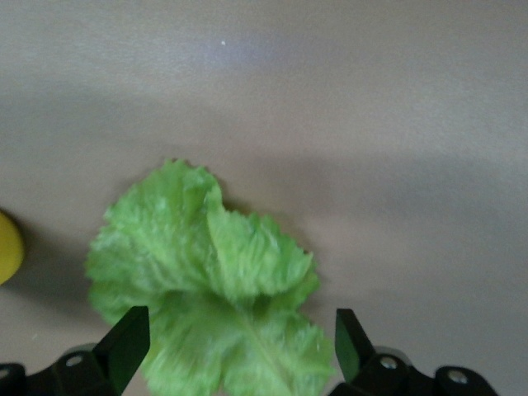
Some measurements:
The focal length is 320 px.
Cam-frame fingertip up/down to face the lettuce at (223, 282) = Up.
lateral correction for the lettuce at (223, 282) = Left.
